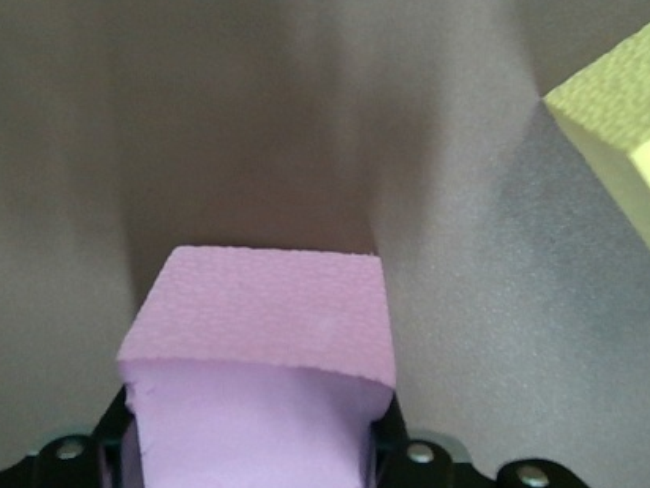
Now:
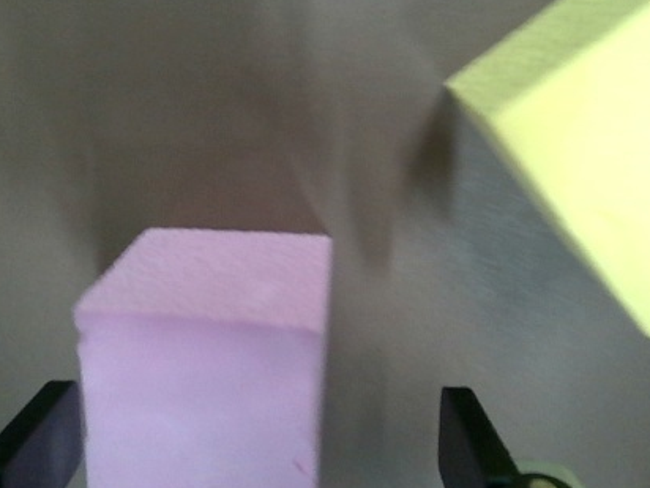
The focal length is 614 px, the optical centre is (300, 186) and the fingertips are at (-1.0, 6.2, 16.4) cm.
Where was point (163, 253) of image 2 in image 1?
[200, 278]
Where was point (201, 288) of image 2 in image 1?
[253, 323]
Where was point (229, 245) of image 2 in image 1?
[272, 267]
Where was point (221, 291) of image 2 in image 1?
[276, 328]
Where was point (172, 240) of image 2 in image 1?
[207, 261]
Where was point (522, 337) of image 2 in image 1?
[616, 374]
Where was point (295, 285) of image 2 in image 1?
[354, 319]
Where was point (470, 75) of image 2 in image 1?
[578, 91]
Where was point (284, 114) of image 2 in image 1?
[339, 121]
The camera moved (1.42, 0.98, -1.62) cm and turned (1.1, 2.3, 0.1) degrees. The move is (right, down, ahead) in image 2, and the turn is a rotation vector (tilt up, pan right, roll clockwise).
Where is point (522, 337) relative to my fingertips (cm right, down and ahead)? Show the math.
Same point in image 1: (616, 374)
Lens distortion: small
With the camera's turn undone = (616, 374) rotated by (-1.1, -2.3, -0.1) degrees = (588, 383)
Parallax in x = 588 - 522 = 66 px
Pixels from centre = 588 - 300 = 288 px
Depth = (focal length * move right - pixels from centre * move ahead) / parallax = (614 * 1.42 - 288 * (-1.62)) / 66 = (871.88 - (-466.56)) / 66 = 1338.44 / 66 = 20.3 cm
Right of the camera = (x - centre x) * depth / focal length = (522 - 300) * 20.3 / 614 = 7.3 cm
Down from the camera = (y - centre y) * depth / focal length = (337 - 186) * 20.3 / 614 = 5.0 cm
Offset = (right, down, depth) - fingertips = (7.3, 5.0, 20.3) - (-1.0, 6.2, 16.4) = (8.3, -1.2, 3.9) cm
Between the fingers? no
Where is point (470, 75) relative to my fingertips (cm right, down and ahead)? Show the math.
Same point in image 1: (578, 91)
Lens distortion: small
With the camera's turn undone = (578, 91) rotated by (-1.1, -2.3, -0.1) degrees = (548, 104)
Parallax in x = 548 - 470 = 78 px
Pixels from centre = 548 - 300 = 248 px
Depth = (focal length * move right - pixels from centre * move ahead) / parallax = (614 * 1.42 - 248 * (-1.62)) / 78 = (871.88 - (-401.76)) / 78 = 1273.64 / 78 = 16.3 cm
Right of the camera = (x - centre x) * depth / focal length = (470 - 300) * 16.3 / 614 = 4.5 cm
Down from the camera = (y - centre y) * depth / focal length = (75 - 186) * 16.3 / 614 = -2.9 cm
Offset = (right, down, depth) - fingertips = (4.5, -2.9, 16.3) - (-1.0, 6.2, 16.4) = (5.5, -9.1, -0.1) cm
Between the fingers? no
